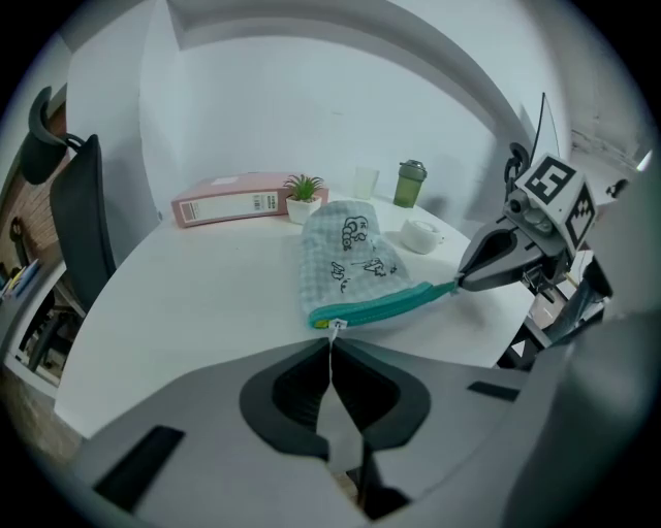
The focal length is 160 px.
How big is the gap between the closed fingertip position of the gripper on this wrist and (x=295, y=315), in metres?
0.051

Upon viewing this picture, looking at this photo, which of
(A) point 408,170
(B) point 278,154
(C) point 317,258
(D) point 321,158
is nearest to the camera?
(C) point 317,258

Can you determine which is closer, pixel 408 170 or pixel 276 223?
pixel 276 223

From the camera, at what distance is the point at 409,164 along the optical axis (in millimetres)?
409

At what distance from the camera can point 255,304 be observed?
0.145 m

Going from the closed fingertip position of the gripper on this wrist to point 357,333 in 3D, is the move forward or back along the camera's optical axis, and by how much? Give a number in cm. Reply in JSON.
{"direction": "forward", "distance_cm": 2.2}

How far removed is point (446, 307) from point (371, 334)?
4.43 inches

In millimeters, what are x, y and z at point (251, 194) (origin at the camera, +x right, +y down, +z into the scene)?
(-151, -132, 270)

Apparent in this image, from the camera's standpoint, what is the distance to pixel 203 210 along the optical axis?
0.807 feet

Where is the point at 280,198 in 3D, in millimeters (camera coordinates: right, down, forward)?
(-100, -131, 297)

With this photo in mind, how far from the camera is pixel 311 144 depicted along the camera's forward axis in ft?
1.602

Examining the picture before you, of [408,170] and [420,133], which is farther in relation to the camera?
[420,133]

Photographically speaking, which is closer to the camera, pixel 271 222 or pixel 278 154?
pixel 271 222

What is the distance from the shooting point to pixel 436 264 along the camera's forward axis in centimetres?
23.9

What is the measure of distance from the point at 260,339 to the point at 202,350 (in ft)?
0.172

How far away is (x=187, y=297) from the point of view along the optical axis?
135mm

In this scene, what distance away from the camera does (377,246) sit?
0.668 ft

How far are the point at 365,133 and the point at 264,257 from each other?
0.623m

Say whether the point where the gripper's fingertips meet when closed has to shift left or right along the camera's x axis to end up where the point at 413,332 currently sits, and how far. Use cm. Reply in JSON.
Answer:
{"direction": "right", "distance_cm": 7.5}

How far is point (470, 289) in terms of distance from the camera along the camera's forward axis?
158mm

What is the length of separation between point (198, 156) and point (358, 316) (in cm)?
70.0

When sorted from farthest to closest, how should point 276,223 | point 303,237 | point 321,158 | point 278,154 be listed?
point 321,158 > point 278,154 > point 276,223 > point 303,237

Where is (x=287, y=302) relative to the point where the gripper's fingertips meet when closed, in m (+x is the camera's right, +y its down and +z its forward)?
(-0.050, -0.012, 0.042)

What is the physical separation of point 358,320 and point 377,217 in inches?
12.53

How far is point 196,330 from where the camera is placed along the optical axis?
0.111 metres

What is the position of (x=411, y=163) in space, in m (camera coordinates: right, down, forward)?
(0.260, -0.313, 0.410)

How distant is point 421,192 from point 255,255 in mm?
884
